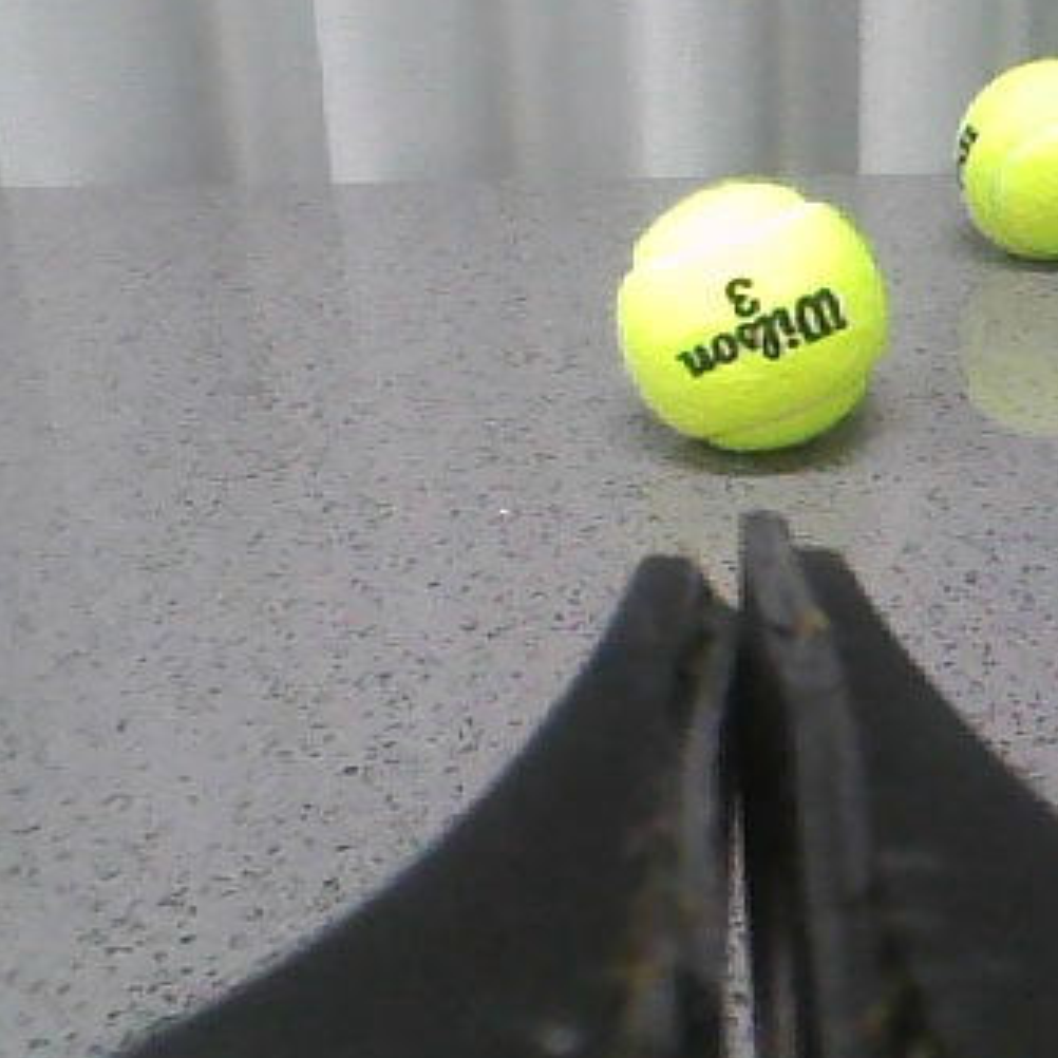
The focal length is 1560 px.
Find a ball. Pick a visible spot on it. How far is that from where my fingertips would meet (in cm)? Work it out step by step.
Where the fingertips would meet: pixel (725, 751), depth ≈ 11.6 cm
Ball: pixel (752, 321), depth ≈ 35.8 cm
Forward = object depth - fingertip depth = 35.8 - 11.6 = 24.2 cm
Right of the fingertips ≈ 0.5 cm
Down from the fingertips ≈ -3.0 cm
Distance = √(forward² + right² + down²) = √(24.2² + 0.5² + (-3.0)²) = 24.4 cm
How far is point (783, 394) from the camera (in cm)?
36.3
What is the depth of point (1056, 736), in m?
0.275
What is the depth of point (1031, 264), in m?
0.529
